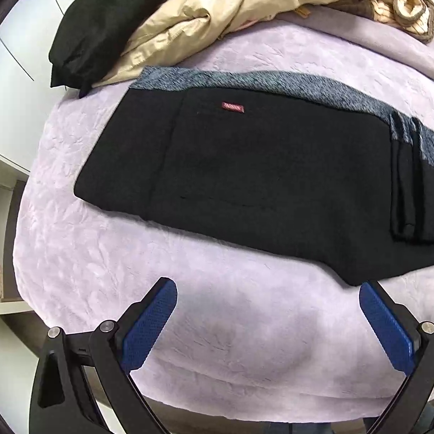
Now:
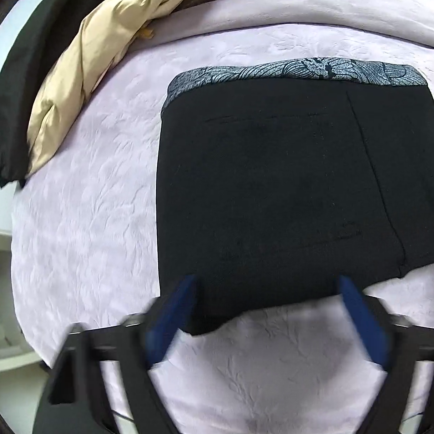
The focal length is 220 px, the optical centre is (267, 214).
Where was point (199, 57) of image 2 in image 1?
[355, 62]
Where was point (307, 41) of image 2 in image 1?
[426, 90]
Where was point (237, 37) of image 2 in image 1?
[380, 61]
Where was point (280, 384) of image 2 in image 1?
hidden
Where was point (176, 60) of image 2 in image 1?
[335, 52]
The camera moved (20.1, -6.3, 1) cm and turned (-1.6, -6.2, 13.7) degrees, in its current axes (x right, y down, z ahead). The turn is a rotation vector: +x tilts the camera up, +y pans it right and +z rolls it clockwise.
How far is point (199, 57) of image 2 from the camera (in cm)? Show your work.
In image 1: (355, 62)
Lens distortion: too large to triangulate
Estimated depth ≈ 23.8 cm
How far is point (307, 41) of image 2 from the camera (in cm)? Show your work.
In image 1: (426, 90)
Lens distortion: too large to triangulate
Estimated depth ≈ 22.8 cm
